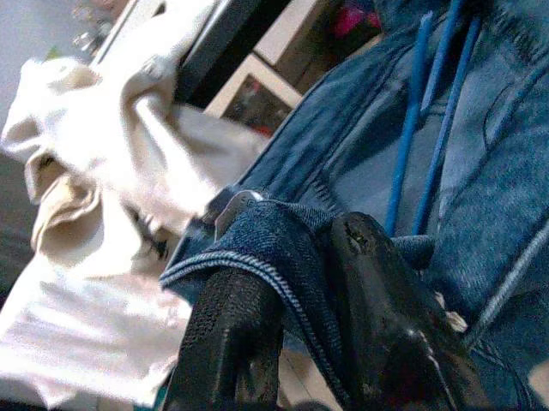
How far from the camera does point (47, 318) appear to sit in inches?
17.68

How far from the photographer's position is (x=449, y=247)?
0.090m

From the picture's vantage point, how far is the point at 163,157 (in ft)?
0.764

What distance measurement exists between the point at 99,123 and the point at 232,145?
98 mm

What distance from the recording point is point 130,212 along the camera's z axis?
0.965ft

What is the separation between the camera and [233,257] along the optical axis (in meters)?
0.065

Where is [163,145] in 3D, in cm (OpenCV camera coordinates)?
(-7.7, -4.2, 23.4)

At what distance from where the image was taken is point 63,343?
487mm

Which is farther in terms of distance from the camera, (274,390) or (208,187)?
(208,187)

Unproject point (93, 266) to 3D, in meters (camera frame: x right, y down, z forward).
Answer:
(-0.156, 0.050, 0.292)

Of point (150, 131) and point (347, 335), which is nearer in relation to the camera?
point (347, 335)

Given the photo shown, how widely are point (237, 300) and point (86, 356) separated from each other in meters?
0.565

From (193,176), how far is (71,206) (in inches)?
5.09

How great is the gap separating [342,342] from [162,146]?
201mm

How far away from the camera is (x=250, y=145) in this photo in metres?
0.294

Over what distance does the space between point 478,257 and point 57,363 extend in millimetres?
607

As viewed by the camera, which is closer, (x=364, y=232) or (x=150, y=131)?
(x=364, y=232)

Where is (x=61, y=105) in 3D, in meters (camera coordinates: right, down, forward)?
(-0.162, -0.077, 0.257)

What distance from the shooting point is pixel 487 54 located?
139 millimetres

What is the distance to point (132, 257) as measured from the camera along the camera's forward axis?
28.7 centimetres

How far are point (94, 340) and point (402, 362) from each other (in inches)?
20.87
